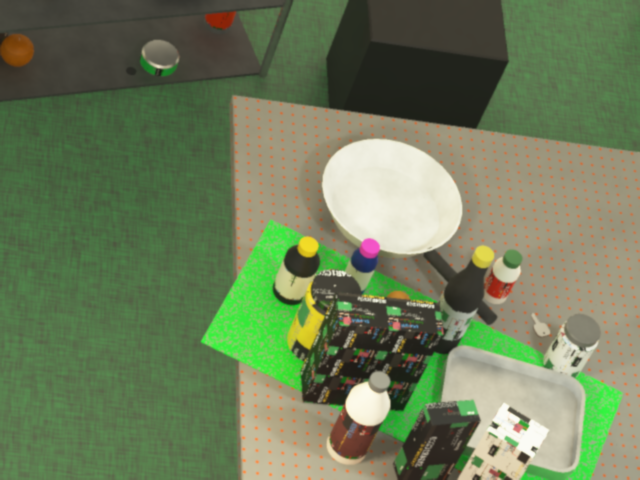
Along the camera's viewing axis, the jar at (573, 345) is 3.5 m out.
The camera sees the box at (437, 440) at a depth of 3.2 m.
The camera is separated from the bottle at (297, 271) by 3.4 m.
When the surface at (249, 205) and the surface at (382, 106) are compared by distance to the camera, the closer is the surface at (249, 205).
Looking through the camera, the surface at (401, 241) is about 3.6 m away.
